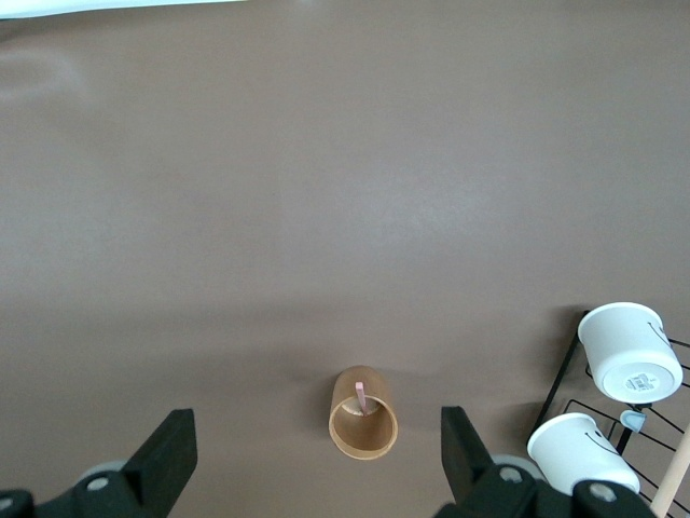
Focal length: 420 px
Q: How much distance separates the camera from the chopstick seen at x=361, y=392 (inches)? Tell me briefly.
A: 19.7 inches.
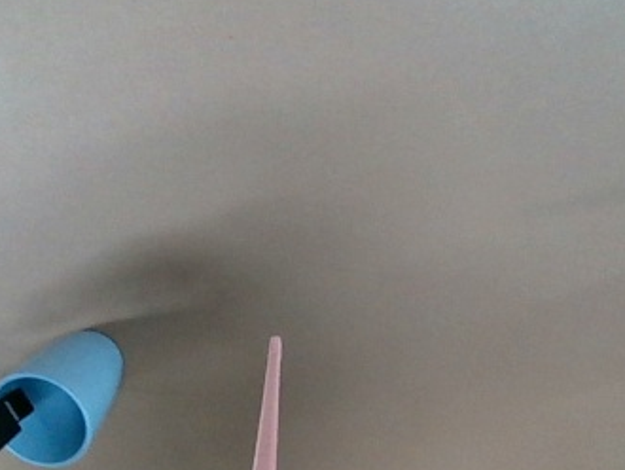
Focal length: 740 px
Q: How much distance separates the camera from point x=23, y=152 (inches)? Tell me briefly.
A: 22.2 inches.
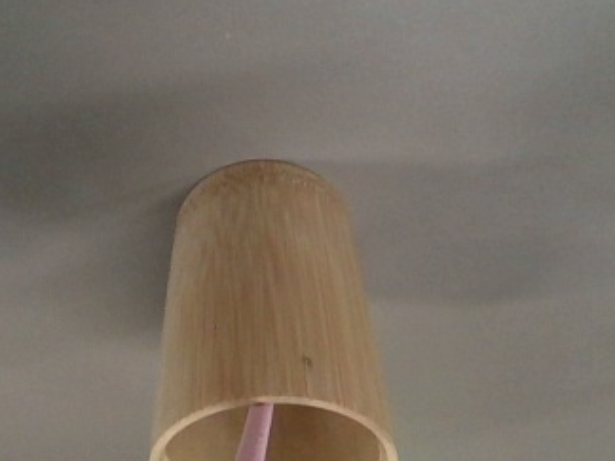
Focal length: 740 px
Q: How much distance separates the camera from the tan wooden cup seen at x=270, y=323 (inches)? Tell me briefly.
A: 10.0 inches.
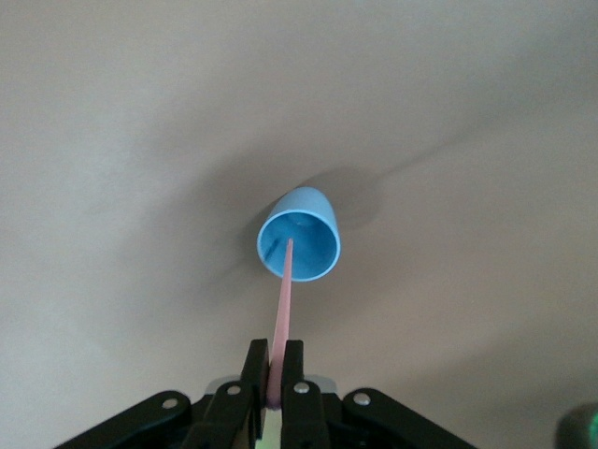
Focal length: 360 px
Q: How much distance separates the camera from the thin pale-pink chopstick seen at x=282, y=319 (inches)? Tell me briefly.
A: 7.2 inches.
